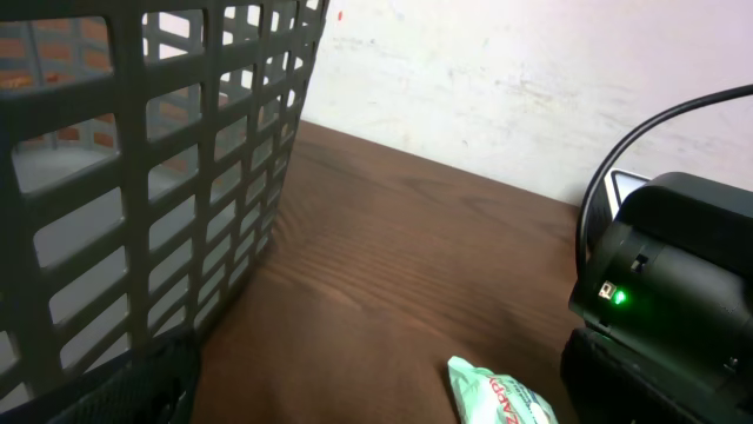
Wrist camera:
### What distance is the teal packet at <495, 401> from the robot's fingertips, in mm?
~180mm

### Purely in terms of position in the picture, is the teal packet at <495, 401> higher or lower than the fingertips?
Lower

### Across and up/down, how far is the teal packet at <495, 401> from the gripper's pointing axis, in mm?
Right 73mm, down 137mm

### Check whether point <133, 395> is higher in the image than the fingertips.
No

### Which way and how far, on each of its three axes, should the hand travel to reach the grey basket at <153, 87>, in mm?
Left 61mm, up 57mm, forward 38mm

